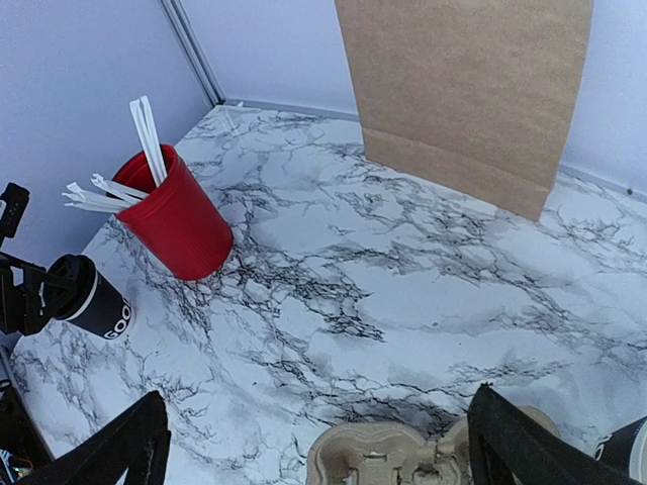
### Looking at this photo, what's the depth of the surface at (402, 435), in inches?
Approximately 9.7 inches

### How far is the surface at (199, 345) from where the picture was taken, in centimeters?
Approximately 39.2 centimeters

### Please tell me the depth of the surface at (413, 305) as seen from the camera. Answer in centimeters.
Approximately 35.8 centimeters

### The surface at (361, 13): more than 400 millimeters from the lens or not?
No

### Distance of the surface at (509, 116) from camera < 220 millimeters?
No

